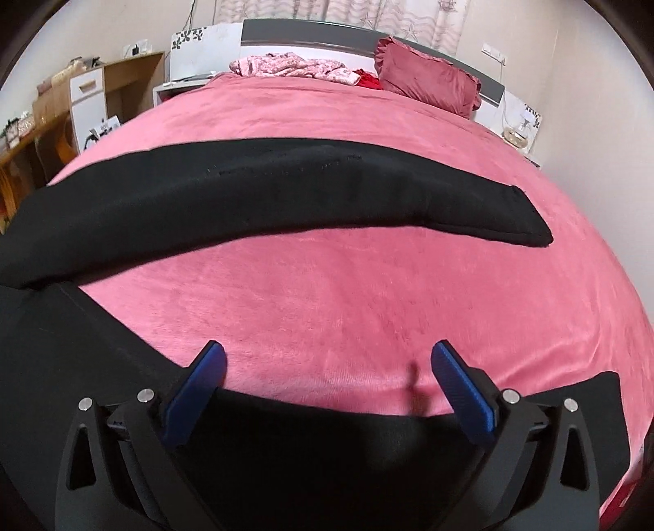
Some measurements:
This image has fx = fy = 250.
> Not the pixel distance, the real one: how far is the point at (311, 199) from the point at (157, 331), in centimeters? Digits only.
13.6
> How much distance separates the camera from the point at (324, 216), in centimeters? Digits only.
18.3
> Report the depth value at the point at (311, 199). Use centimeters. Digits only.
17.9
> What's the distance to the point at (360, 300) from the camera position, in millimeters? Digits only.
150
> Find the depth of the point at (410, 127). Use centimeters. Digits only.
49.0
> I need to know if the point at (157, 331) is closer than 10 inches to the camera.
Yes
